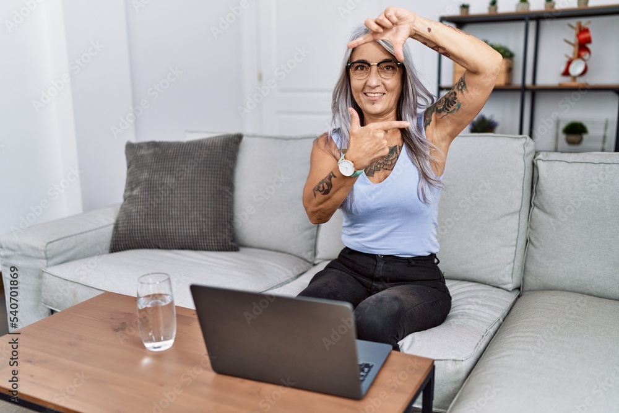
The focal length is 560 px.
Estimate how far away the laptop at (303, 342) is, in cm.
96.1
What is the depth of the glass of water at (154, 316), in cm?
111.2
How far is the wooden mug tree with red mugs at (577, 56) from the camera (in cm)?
340.2
